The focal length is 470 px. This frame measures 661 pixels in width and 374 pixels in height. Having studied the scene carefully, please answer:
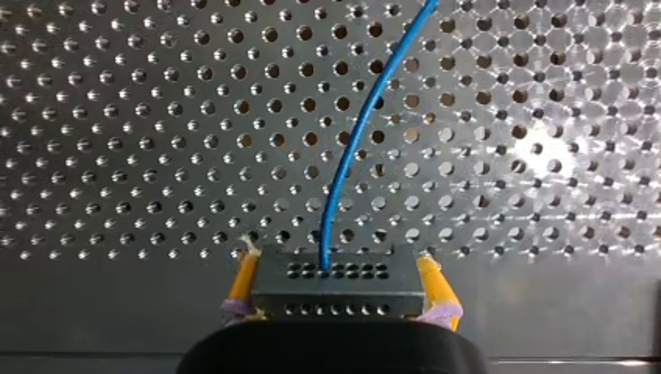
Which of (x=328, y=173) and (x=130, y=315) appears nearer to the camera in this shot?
(x=328, y=173)

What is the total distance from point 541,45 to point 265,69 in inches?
6.10

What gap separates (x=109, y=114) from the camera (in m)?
0.29

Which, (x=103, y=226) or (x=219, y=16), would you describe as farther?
(x=103, y=226)

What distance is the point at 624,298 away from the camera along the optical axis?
0.28 meters

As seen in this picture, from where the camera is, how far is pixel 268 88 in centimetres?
27.5

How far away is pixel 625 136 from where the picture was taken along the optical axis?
10.40 inches

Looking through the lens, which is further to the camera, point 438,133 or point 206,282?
point 206,282

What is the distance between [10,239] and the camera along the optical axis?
0.30 m

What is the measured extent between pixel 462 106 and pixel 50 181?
256 mm

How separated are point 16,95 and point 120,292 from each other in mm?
137

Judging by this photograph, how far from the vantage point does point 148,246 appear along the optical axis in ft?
0.98

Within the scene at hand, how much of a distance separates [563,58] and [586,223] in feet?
0.31

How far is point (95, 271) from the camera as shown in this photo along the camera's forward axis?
304mm

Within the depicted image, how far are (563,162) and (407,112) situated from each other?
0.09 meters

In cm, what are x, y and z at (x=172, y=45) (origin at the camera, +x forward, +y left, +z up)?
(27.7, 9.4, 9.1)

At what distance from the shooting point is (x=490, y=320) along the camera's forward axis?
28.8 cm

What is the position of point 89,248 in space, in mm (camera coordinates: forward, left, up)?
(302, 155, -31)

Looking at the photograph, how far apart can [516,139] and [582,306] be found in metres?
0.11

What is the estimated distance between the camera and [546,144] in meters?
0.27

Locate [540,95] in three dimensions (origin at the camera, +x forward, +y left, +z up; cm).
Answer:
(26.5, -11.7, 5.9)
